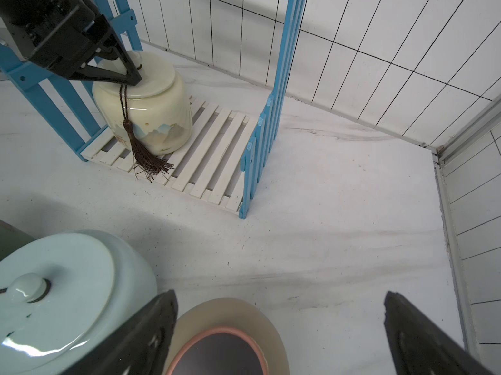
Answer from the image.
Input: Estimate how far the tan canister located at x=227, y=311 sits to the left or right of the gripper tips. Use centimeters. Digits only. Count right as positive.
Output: -4.8
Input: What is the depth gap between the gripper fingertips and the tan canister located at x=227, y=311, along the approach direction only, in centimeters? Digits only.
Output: 6.1
